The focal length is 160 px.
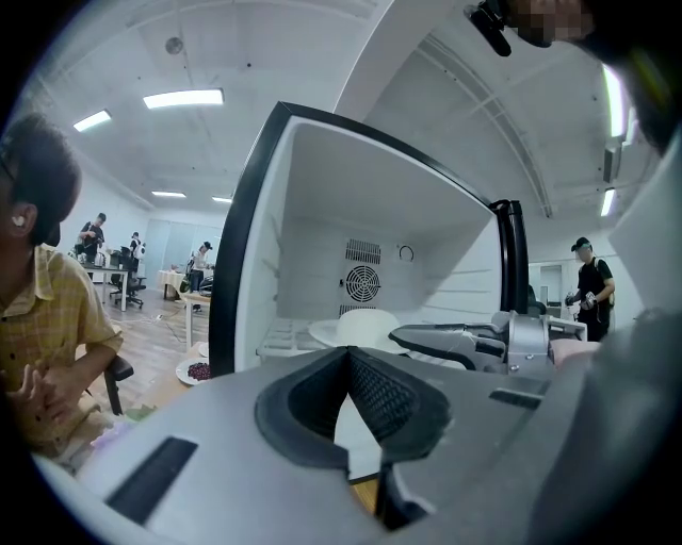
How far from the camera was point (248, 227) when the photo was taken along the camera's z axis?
0.106 m

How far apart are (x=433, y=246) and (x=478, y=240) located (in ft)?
0.389

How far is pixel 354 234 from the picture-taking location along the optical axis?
346 mm

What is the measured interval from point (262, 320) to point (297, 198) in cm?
19.3

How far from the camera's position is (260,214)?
0.361ft

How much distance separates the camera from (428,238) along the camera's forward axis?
361mm

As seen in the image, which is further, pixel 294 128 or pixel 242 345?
pixel 294 128

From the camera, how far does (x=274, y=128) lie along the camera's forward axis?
0.378 feet

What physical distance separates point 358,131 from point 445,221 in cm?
23.7

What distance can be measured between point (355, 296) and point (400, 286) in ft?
0.396

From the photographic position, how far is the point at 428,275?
1.202ft

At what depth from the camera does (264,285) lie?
155 millimetres

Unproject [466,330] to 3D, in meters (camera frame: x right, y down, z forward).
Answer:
(0.102, 0.049, 0.109)

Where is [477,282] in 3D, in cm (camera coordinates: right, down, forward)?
(25.4, 2.1, 24.8)

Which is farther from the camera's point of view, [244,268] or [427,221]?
[427,221]

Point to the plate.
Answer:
(357, 321)

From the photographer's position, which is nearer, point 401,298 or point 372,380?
point 372,380

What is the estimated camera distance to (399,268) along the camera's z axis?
0.377 meters
